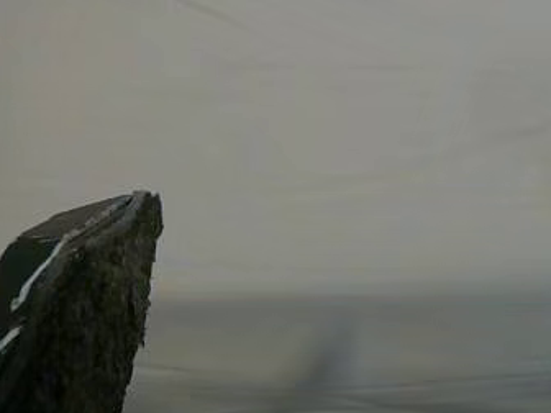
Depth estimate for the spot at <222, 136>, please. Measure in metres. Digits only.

0.222

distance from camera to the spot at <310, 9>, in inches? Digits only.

9.6

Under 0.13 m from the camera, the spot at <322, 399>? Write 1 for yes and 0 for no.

0

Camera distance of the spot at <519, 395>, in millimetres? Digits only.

213

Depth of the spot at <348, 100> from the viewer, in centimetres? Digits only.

22.2

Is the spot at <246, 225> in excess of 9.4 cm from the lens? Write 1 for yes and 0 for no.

1

